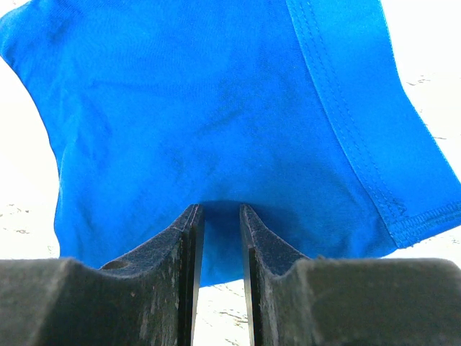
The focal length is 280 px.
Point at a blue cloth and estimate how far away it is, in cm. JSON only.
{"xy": [269, 104], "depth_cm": 12.8}
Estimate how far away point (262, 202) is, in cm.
14.2
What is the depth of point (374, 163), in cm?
12.0
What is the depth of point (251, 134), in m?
0.13
